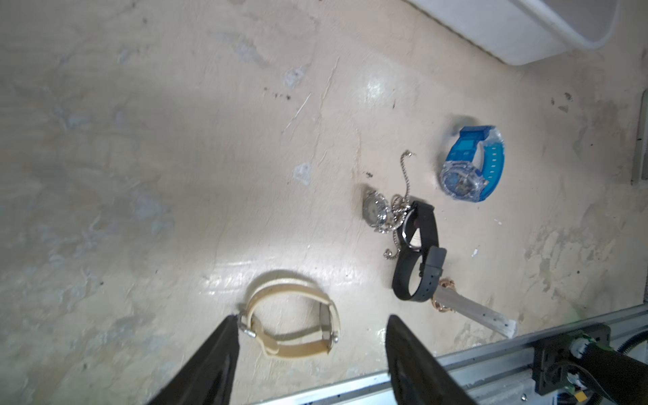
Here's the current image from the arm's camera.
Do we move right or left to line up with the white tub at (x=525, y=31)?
right
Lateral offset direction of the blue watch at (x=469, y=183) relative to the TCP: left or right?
right
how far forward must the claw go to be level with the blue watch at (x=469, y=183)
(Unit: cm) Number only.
12.9
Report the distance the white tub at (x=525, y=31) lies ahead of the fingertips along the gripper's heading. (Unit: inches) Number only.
6.5
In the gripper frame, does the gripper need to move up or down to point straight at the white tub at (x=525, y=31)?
up
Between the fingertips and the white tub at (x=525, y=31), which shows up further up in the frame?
the white tub at (x=525, y=31)
